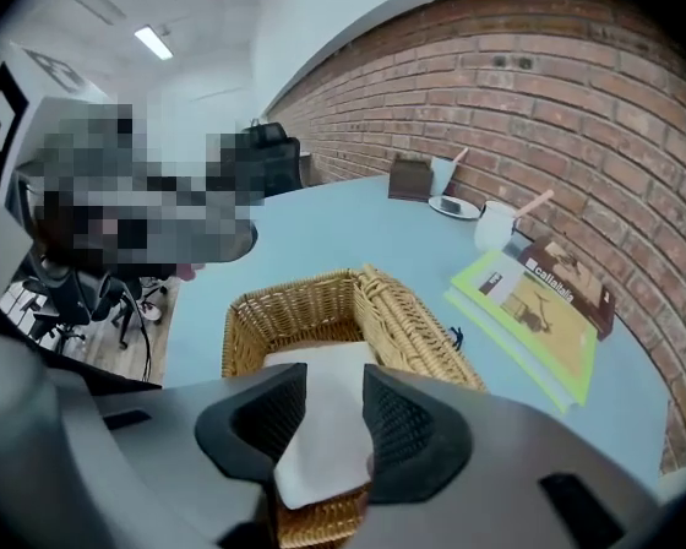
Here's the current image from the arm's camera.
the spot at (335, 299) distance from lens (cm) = 18.7
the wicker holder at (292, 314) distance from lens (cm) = 18.1
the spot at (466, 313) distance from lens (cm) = 23.5
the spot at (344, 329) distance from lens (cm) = 20.3
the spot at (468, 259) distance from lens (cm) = 32.5
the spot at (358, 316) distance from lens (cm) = 19.5
